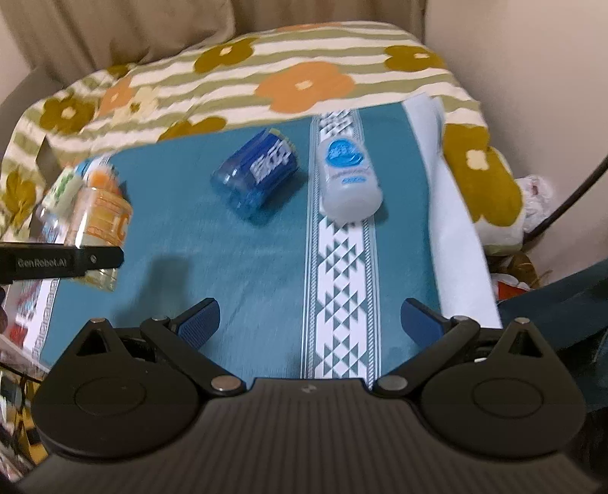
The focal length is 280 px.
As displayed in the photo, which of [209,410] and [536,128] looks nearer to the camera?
[209,410]

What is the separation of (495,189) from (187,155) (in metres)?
0.529

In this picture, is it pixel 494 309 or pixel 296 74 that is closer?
pixel 494 309

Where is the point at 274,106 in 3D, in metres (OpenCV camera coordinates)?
(-0.092, -0.349, 0.724)

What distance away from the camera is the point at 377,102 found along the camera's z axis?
662 mm

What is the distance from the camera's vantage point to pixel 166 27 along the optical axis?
101.7cm

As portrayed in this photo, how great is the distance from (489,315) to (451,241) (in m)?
0.072

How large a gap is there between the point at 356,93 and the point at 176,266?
64.3 centimetres

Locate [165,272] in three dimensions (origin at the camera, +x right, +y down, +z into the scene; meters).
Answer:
(-0.165, 0.045, 0.298)

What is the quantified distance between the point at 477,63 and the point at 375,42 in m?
0.384

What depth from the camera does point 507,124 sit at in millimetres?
670

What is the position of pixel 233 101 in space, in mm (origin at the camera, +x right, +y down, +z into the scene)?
(-222, -397, 766)

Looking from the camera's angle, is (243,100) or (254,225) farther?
(243,100)

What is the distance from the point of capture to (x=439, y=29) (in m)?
0.885

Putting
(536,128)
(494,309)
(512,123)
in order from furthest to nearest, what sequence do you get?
(512,123)
(536,128)
(494,309)

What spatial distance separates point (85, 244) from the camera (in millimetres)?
174

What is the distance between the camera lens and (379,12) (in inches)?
41.73

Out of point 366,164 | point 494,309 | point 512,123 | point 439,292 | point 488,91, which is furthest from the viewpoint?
point 488,91

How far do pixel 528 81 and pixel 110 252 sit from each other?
2.995ft

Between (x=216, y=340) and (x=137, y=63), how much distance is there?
5.724 feet

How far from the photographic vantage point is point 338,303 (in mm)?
258

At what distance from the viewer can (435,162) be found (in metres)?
0.277

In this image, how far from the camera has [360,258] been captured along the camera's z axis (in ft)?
0.908
